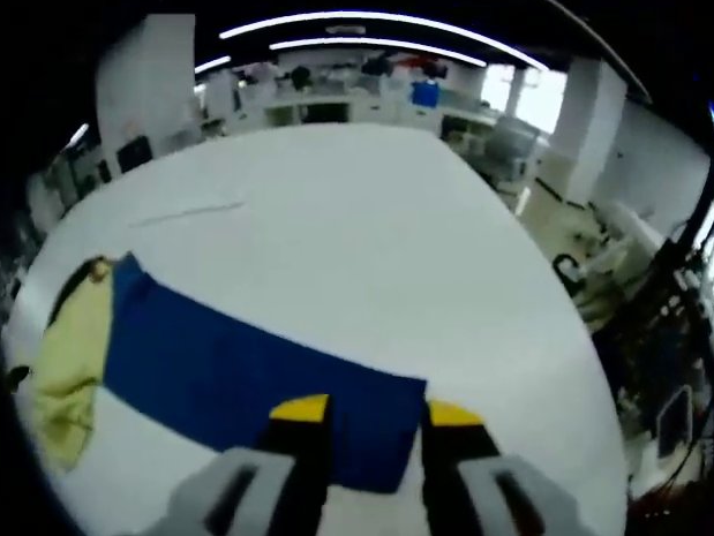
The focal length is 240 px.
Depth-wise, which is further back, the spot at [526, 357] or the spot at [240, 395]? spot at [526, 357]
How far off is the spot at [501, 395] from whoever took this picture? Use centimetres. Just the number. 14.6
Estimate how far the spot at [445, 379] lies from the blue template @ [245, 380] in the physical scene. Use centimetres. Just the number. 15.3
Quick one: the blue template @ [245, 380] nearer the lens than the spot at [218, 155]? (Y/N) Y
